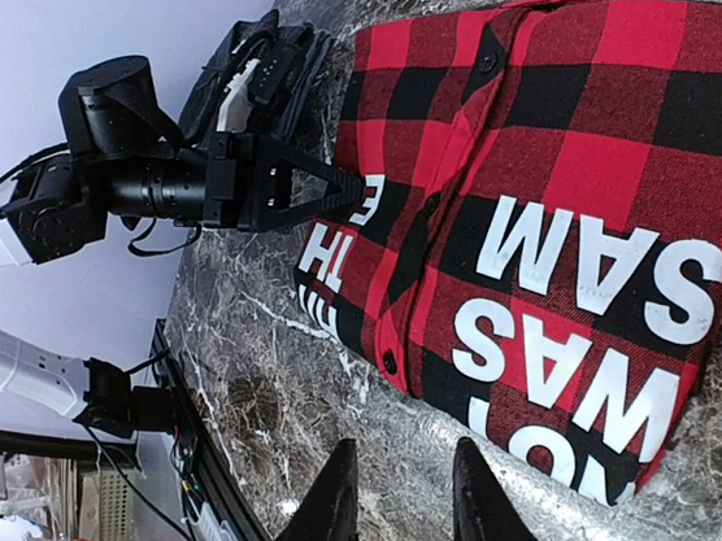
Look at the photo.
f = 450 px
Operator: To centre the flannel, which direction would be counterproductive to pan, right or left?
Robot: Left
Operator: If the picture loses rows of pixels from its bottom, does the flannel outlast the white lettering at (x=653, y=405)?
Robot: Yes
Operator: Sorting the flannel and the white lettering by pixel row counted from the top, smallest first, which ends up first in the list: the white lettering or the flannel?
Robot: The flannel
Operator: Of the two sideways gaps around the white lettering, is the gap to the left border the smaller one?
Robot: No
